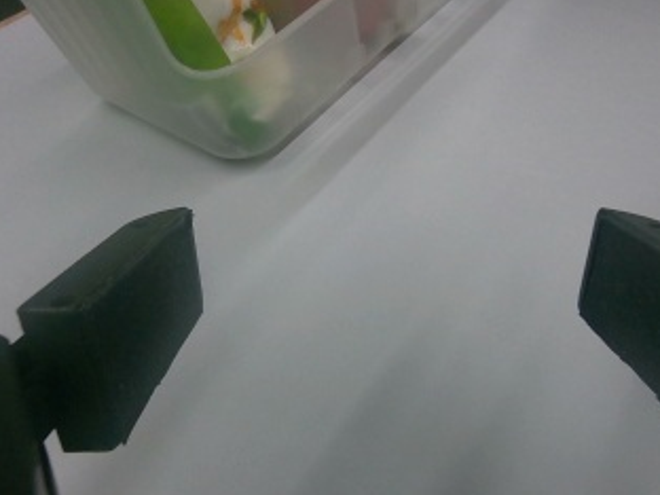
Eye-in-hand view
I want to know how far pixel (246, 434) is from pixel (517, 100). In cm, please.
The distance is about 18.4 cm.
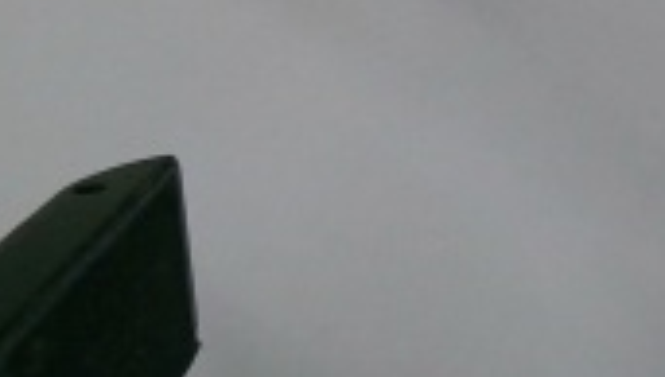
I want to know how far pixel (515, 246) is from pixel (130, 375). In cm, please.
The distance is about 9.9 cm.
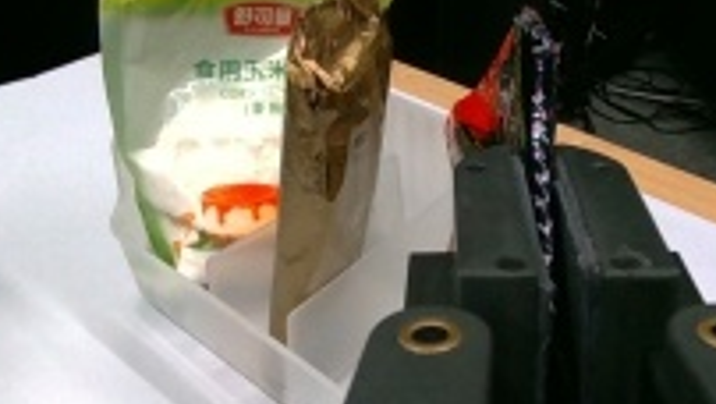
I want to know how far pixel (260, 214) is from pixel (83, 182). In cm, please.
The distance is about 18.7 cm.
